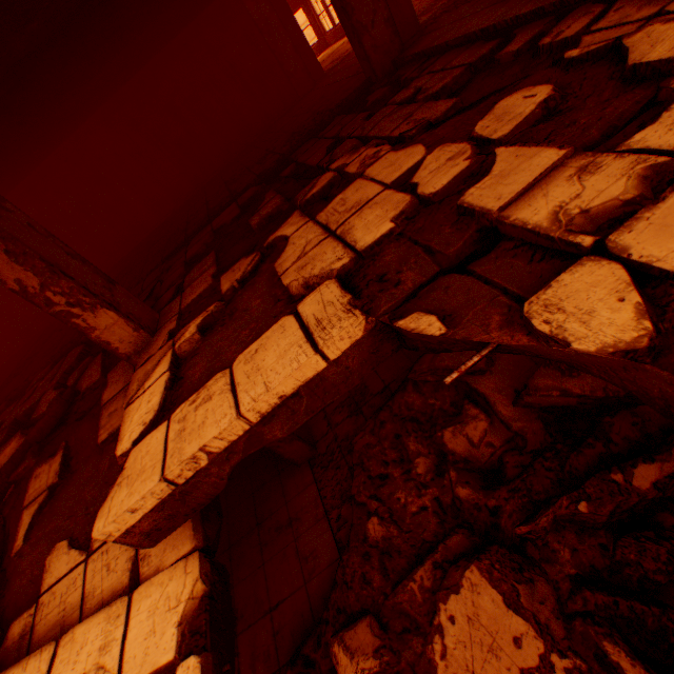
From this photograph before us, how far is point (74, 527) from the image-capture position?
10.4 ft

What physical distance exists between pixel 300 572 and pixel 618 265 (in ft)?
15.2

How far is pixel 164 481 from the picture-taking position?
1.88 m

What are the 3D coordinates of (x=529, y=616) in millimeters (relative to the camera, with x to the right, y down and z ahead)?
(1248, 1815, 2188)

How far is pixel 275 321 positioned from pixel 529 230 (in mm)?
1642

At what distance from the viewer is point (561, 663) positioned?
205cm

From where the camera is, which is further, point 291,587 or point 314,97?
point 314,97

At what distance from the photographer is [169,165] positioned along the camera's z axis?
9211mm

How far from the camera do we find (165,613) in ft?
6.92

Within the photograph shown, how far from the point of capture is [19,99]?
4715mm

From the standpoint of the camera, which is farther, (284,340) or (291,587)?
(291,587)

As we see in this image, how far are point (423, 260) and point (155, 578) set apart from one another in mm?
2745

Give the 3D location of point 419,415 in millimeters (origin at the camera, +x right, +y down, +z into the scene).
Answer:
(991, 940, 4039)

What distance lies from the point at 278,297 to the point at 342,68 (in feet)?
28.5

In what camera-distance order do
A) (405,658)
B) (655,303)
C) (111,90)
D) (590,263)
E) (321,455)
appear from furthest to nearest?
(111,90)
(321,455)
(405,658)
(590,263)
(655,303)

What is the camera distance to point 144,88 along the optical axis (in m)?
8.29

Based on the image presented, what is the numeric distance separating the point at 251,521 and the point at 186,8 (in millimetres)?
9794

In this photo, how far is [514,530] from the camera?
239 centimetres

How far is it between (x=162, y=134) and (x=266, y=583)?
10.3 metres

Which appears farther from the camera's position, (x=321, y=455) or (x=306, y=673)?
(x=321, y=455)

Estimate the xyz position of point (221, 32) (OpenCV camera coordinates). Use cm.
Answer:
(-282, -746, 825)

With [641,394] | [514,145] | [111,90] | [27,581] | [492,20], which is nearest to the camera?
[641,394]

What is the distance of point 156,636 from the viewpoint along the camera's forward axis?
2.04 metres
